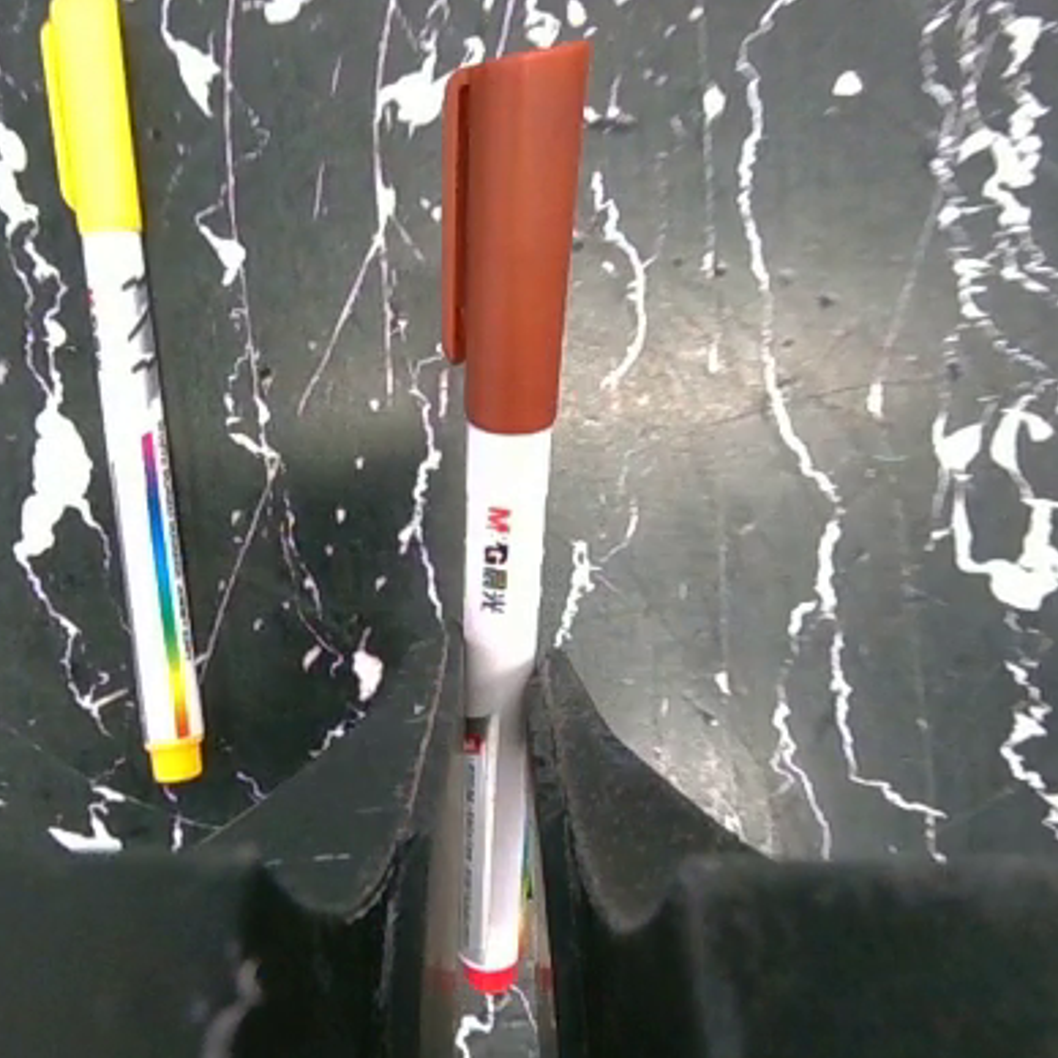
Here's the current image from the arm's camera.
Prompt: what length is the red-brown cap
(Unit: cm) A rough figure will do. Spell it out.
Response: Four centimetres.

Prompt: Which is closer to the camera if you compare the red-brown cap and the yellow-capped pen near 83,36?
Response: The red-brown cap.

